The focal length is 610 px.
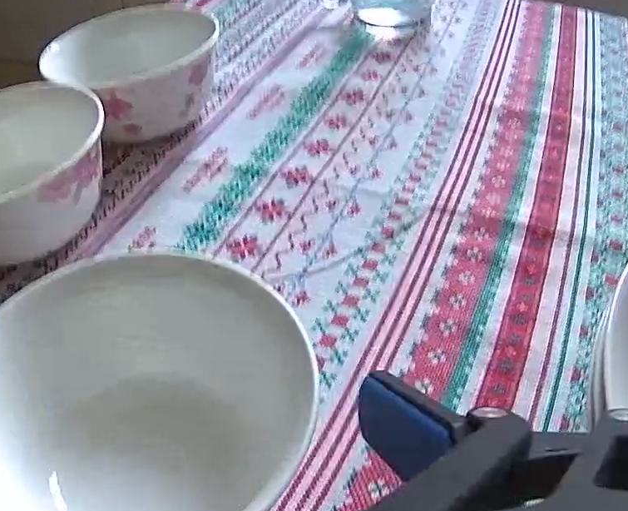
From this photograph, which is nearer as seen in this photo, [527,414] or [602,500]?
[602,500]

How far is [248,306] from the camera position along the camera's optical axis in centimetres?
17.4

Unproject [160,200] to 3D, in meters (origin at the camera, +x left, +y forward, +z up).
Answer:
(0.080, 0.316, 0.029)

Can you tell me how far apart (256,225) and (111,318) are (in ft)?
0.41

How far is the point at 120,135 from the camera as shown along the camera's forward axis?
0.34 meters

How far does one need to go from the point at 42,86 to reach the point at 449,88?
0.812ft

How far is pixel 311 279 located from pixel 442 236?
6.6cm

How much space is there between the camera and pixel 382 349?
24.1cm

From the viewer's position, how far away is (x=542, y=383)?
0.22 metres

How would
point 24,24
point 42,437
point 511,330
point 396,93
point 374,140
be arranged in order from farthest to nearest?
point 24,24 → point 396,93 → point 374,140 → point 511,330 → point 42,437

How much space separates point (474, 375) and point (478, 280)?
5.0 cm

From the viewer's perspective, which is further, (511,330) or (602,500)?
(511,330)

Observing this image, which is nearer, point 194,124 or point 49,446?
point 49,446

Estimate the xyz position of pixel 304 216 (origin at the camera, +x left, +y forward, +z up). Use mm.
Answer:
(5, 301, 19)

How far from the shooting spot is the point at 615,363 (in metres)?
0.19

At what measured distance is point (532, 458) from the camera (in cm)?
8.9

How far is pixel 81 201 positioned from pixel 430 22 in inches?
12.44

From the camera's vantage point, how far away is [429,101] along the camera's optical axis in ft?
1.22

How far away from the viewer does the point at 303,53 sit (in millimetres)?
428

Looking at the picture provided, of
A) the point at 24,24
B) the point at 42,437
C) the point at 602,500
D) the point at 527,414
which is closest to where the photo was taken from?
the point at 602,500

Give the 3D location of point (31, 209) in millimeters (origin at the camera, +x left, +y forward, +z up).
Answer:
(121, 247, 20)

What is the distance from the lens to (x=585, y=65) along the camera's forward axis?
0.40 meters
